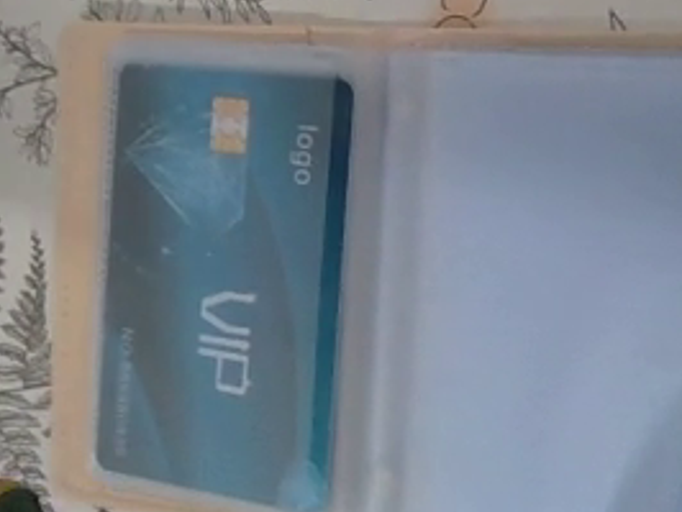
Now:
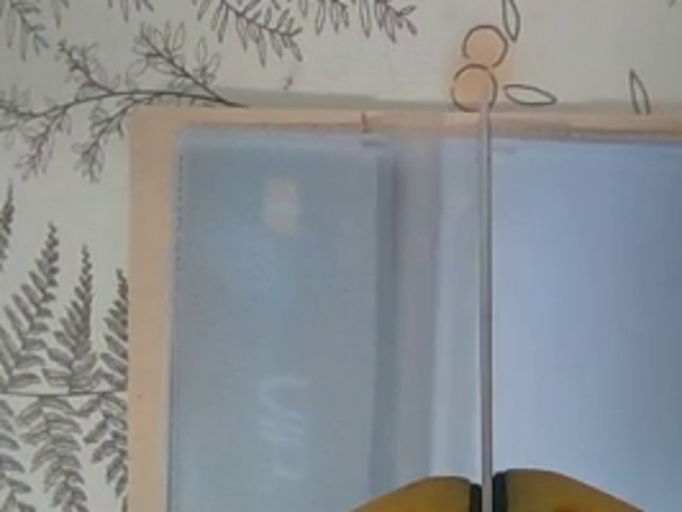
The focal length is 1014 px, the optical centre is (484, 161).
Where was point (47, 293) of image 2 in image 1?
out of view
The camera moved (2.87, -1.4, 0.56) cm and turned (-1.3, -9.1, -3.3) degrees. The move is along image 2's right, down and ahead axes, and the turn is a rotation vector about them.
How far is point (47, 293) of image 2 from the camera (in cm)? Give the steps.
Same point in image 1: out of view, so can't triangulate
Estimated depth ≈ 24.5 cm
